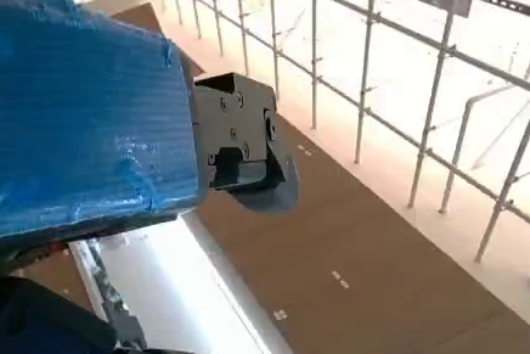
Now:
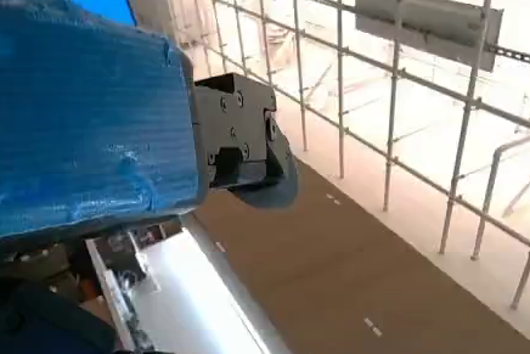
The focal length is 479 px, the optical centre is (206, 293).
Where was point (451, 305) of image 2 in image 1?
[417, 258]
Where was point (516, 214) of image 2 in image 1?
[484, 167]
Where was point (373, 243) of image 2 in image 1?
[343, 196]
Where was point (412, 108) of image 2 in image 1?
[386, 57]
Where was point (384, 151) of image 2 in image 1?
[357, 101]
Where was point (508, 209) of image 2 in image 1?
[477, 162]
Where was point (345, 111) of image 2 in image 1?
[319, 58]
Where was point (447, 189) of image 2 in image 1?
[418, 141]
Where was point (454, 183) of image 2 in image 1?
[425, 135]
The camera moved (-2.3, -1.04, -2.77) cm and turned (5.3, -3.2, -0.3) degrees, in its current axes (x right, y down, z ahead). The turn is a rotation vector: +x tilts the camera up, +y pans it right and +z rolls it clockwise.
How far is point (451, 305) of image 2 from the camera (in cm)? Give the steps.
In image 1: (417, 258)
Lens distortion: small
Without the rotation = (417, 258) rotated by (-5.3, 3.2, 0.3) degrees = (449, 303)
Parallax in x = 449 - 451 = -2 px, too small to triangulate
Depth ~ 197.0 cm
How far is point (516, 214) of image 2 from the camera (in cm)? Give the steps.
In image 1: (484, 167)
Lens distortion: small
Without the rotation = (484, 167) rotated by (-5.3, 3.2, 0.3) degrees = (515, 211)
Parallax in y = 211 - 214 = -3 px, too small to triangulate
Depth ~ 242.0 cm
